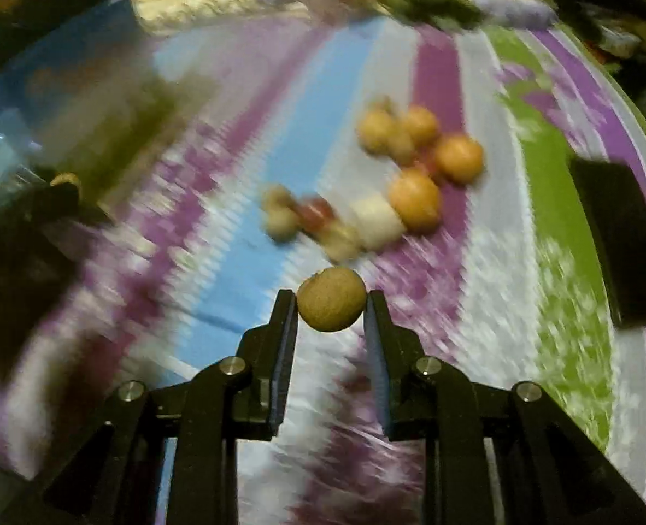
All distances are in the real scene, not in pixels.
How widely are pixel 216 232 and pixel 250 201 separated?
1.49 inches

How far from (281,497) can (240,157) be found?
0.279 m

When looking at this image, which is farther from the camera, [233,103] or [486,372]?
[233,103]

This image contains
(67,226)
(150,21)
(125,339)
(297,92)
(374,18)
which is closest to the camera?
(125,339)

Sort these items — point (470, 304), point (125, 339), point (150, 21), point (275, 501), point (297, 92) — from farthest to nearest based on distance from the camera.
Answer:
point (150, 21), point (297, 92), point (125, 339), point (470, 304), point (275, 501)

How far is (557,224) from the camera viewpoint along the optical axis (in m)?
0.203

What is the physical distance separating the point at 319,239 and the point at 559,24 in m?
0.679

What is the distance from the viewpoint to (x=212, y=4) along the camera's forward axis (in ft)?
1.812

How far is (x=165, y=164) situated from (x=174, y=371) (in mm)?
198

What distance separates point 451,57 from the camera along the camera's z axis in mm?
349

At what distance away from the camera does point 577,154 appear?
0.755ft

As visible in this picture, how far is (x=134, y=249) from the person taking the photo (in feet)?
0.832

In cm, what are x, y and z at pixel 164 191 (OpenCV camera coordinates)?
(-14.7, -6.3, 28.1)

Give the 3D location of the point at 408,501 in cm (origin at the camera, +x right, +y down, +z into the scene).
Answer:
(4.3, 12.6, 13.9)

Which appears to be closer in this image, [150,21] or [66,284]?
[66,284]

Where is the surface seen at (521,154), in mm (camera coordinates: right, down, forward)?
(173, -89, 243)

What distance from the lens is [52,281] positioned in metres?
0.242

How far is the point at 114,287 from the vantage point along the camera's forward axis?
0.241 meters

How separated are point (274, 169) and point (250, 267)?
0.323ft

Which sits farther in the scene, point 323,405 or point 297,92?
point 297,92

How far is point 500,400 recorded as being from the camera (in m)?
0.072

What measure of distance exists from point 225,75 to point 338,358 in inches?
16.51

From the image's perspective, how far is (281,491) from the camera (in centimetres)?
15.0
